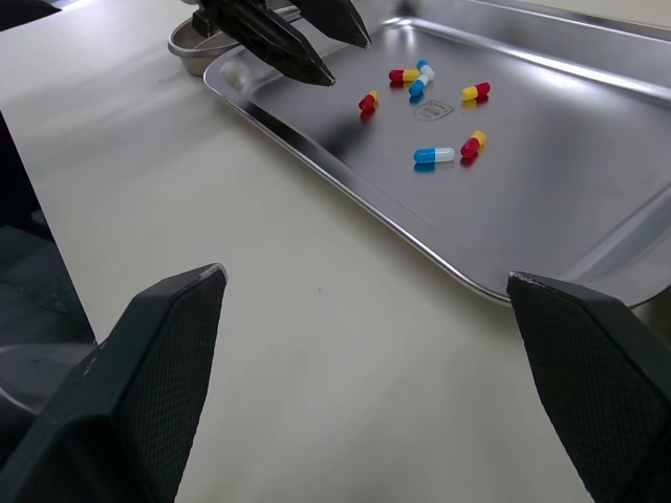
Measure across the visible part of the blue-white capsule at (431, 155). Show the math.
Physical size ~ 2.2 cm
Edge pixels: (414, 156), (454, 154)
Size in pixels = sqrt((454 - 414)**2 + (156 - 154)**2) = 40 px
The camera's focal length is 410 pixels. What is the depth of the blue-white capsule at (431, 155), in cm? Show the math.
Distance from the camera = focal length * physical size / size in pixels = 410 * 2.2 / 40 = 22.6 cm
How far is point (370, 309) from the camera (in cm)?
17.2
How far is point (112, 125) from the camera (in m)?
0.323
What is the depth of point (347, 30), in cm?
26.8
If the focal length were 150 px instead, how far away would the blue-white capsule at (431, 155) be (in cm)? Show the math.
Distance from the camera = focal length * physical size / size in pixels = 150 * 2.2 / 40 = 8.2 cm
